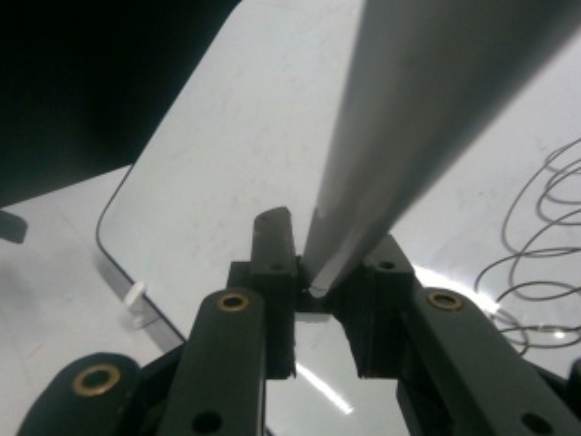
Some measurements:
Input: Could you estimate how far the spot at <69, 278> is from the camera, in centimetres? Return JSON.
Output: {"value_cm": 37.4}
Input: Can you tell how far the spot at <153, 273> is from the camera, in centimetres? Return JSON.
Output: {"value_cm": 30.8}
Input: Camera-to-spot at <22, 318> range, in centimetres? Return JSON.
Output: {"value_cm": 33.2}
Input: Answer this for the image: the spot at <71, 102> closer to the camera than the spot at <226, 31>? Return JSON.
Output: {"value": false}
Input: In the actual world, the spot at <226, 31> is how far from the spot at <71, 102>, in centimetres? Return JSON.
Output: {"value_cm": 29.9}
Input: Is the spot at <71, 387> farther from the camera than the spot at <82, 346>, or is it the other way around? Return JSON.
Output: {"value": "spot at <82, 346>"}
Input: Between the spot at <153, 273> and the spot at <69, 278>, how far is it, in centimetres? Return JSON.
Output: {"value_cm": 12.5}
